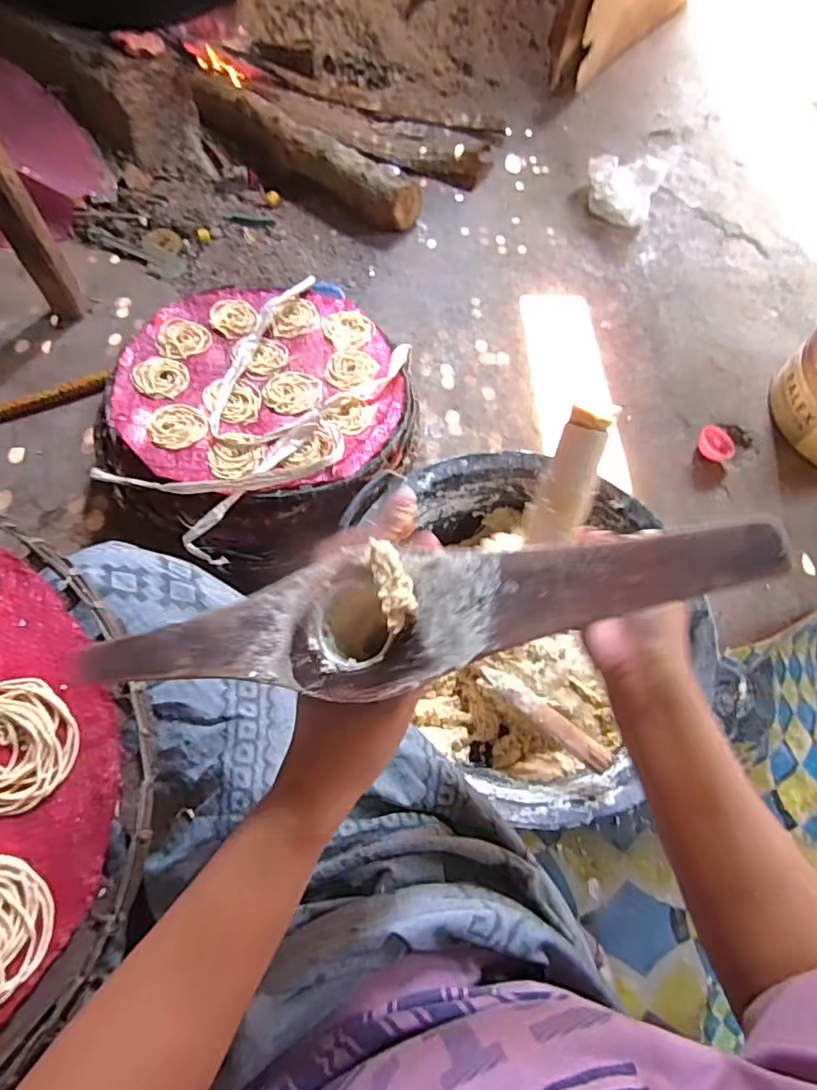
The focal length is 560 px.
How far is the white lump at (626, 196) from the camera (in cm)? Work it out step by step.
Edge pixels: (587, 173), (667, 173)
Physical span ≈ 16.3 cm
Span in the image = 667 - 587 = 80 px
Depth = focal length × physical span / span in the image = 560 × 16.3 / 80 = 114.1 cm
